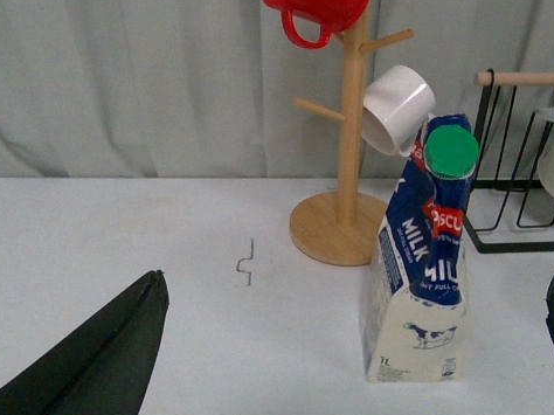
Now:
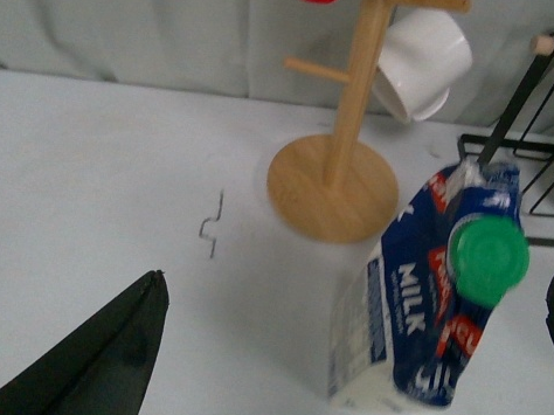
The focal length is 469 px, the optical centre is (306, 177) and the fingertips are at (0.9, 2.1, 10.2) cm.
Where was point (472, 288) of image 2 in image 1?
[444, 168]
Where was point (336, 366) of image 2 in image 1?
[367, 339]
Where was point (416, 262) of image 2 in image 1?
[414, 216]
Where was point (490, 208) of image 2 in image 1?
[445, 121]
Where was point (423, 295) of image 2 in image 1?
[423, 234]
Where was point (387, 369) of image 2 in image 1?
[405, 289]
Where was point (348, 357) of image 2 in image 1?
[375, 314]
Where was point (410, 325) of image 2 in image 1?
[417, 255]
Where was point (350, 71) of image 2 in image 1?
[344, 112]
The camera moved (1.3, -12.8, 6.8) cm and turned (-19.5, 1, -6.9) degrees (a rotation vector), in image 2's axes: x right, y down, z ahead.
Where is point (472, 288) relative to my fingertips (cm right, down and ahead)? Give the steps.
Same point in image 1: (444, 168)
Lens distortion: small
Without the rotation = (444, 168) rotated by (19.5, -1, 6.9) degrees = (453, 19)
Disparity in y = 19 - 288 = -269 px
Pixels from centre = 19 - 177 = -158 px
Depth = (focal length * move down - pixels from centre * move ahead) / disparity = (469 * (-12.8) - (-158) * 6.8) / (-269) = (-6003.2 - (-1074.4)) / (-269) = -4928.8 / (-269) = 18.3 cm
Right of the camera = (x - centre x) * depth / focal length = (472 - 306) * 18.3 / 469 = 6.5 cm
Down from the camera = (y - centre y) * depth / focal length = (288 - 177) * 18.3 / 469 = 4.3 cm
Offset = (right, down, depth) - fingertips = (6.5, 4.3, 18.3) - (0.9, 2.1, 10.2) = (5.6, 2.2, 8.1) cm
If I closed now, would that point be between the fingertips? no
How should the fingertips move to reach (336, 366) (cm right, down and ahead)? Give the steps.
Same point in image 1: (367, 339)
Lens distortion: small
Without the rotation = (367, 339) rotated by (19.5, -1, 6.9) degrees = (346, 179)
Disparity in y = 179 - 366 = -187 px
Pixels from centre = 179 - 177 = 2 px
Depth = (focal length * move down - pixels from centre * move ahead) / disparity = (469 * (-12.8) - 2 * 6.8) / (-187) = (-6003.2 - 13.6) / (-187) = -6016.8 / (-187) = 32.2 cm
Right of the camera = (x - centre x) * depth / focal length = (336 - 306) * 32.2 / 469 = 2.1 cm
Down from the camera = (y - centre y) * depth / focal length = (366 - 177) * 32.2 / 469 = 13.0 cm
Offset = (right, down, depth) - fingertips = (2.1, 13.0, 32.2) - (0.9, 2.1, 10.2) = (1.2, 10.9, 22.0) cm
If I closed now, would that point be between the fingertips? no
